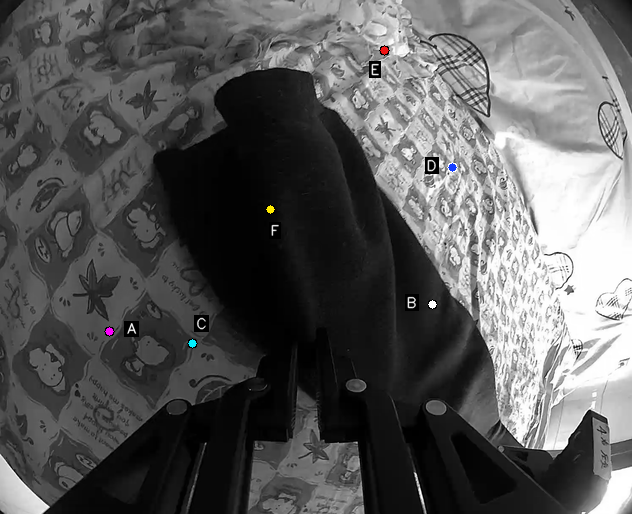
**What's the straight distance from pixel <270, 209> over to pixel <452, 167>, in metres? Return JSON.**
{"value_m": 0.300}

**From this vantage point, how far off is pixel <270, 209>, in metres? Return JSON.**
{"value_m": 0.114}

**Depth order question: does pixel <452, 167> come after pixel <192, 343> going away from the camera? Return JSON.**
{"value": true}

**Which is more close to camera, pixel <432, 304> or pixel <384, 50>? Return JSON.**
{"value": "pixel <432, 304>"}

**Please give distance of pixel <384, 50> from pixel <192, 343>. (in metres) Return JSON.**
{"value_m": 0.418}

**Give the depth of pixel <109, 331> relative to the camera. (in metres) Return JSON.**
{"value_m": 0.093}

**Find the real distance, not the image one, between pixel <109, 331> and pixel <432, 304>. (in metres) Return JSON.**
{"value_m": 0.221}

